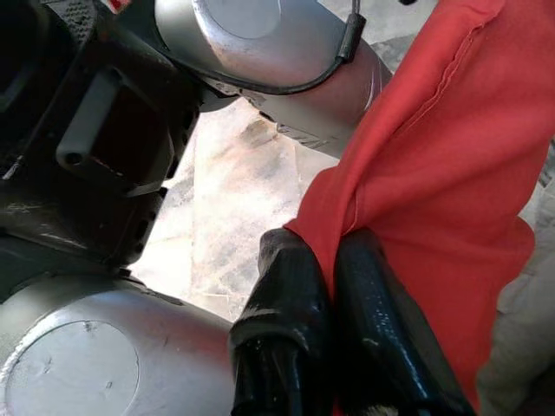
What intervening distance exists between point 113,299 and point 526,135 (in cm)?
18.8

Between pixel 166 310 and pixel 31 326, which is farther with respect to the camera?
pixel 166 310

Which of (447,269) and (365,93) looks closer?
(447,269)

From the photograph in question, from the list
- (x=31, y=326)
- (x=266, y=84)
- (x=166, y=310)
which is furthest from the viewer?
(x=266, y=84)

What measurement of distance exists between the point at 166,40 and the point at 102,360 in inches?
7.73

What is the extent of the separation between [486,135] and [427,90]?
3.0 cm

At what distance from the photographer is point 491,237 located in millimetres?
117

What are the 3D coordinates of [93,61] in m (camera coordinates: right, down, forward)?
(-0.094, -0.073, 0.179)

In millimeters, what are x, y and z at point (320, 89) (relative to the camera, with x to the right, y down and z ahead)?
(31, -83, 252)

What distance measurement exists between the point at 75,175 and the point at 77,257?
0.049 meters

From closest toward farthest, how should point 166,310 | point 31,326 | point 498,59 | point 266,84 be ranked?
point 498,59
point 31,326
point 166,310
point 266,84

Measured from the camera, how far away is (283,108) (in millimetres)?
267

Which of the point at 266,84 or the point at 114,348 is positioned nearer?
the point at 114,348

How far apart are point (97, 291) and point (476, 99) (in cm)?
18.4

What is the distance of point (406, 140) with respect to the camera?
0.093 metres

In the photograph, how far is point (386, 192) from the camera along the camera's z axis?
0.086 m

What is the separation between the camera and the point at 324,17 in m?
0.244

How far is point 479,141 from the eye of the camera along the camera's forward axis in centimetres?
10.3

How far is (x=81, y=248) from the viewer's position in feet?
0.631

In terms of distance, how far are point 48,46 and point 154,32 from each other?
0.277ft

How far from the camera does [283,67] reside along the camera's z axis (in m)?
0.237

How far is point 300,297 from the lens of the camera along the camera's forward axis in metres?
0.060

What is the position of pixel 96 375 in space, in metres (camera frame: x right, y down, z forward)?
(-0.082, 0.078, 0.158)
